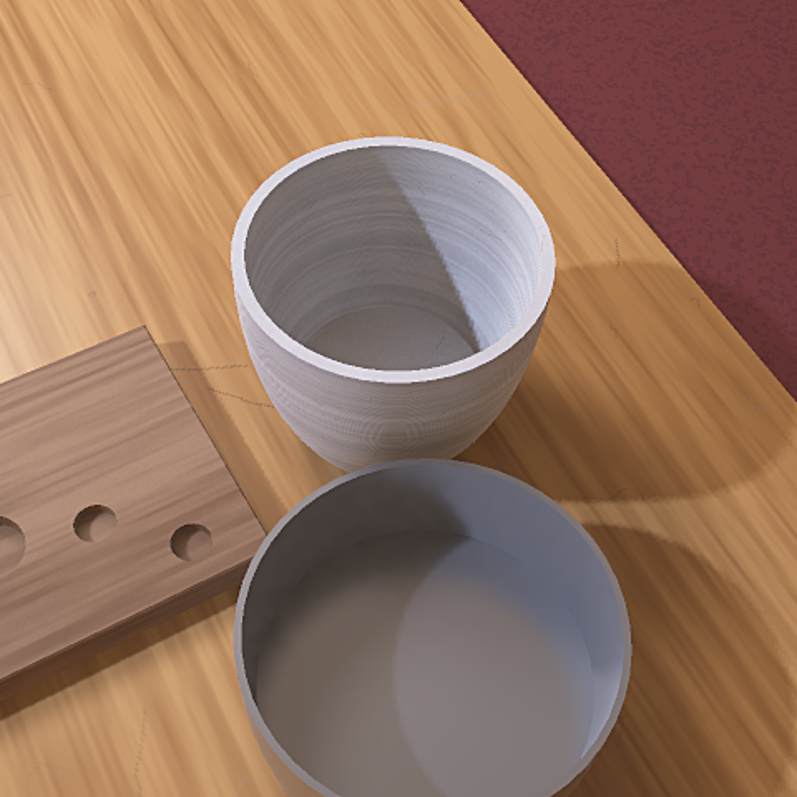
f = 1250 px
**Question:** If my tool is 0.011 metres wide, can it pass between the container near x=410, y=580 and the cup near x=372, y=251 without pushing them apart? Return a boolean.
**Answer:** false

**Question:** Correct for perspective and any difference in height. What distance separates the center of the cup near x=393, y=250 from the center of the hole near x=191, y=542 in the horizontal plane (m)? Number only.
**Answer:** 0.063

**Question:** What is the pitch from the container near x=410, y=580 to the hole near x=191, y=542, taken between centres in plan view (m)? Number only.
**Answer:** 0.060

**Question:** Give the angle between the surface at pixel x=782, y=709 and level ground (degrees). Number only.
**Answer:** 0

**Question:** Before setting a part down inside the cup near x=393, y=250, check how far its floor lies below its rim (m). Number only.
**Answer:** 0.048

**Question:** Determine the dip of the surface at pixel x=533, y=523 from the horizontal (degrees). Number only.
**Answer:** 88

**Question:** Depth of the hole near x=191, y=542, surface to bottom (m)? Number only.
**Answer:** 0.003

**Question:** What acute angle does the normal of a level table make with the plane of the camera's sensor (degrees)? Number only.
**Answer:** 55

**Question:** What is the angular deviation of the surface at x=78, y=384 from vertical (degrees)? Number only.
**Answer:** 90

